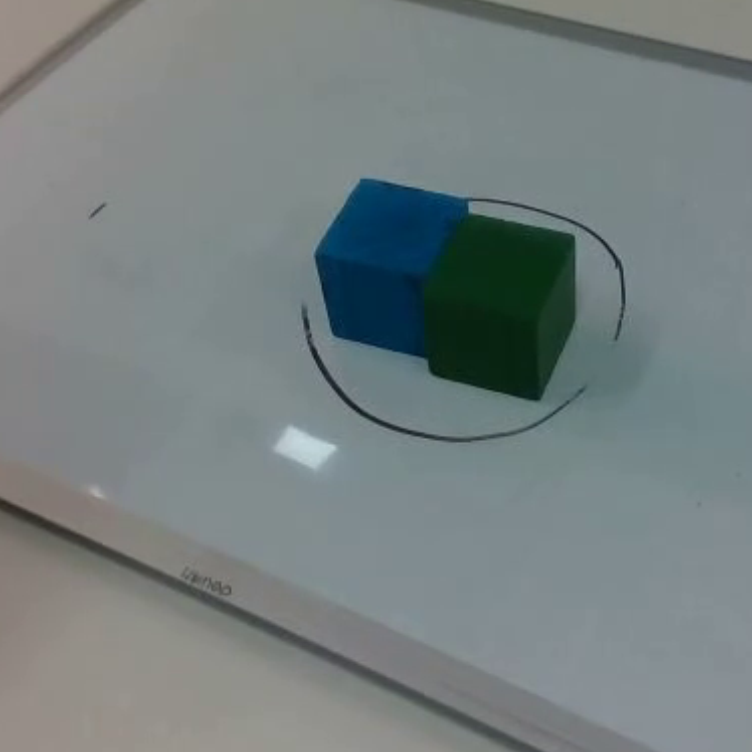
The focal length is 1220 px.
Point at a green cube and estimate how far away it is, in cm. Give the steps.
Location: (499, 304)
Edges: (480, 387), (516, 225)
Apparent size = √((516 − 480)² + (387 − 225)²) = 166 px
Actual size ≈ 6.7 cm
Depth = focal length × actual size ÷ apparent size = 1220 × 6.7 ÷ 166 = 49.2 cm
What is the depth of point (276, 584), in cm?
44.9
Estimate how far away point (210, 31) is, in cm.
69.2
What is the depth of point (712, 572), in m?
0.441
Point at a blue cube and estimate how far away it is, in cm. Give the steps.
Location: (383, 244)
Edges: (358, 340), (405, 187)
Apparent size = √((405 − 358)² + (340 − 187)²) = 160 px
Actual size ≈ 6.7 cm
Depth = focal length × actual size ÷ apparent size = 1220 × 6.7 ÷ 160 = 51.1 cm
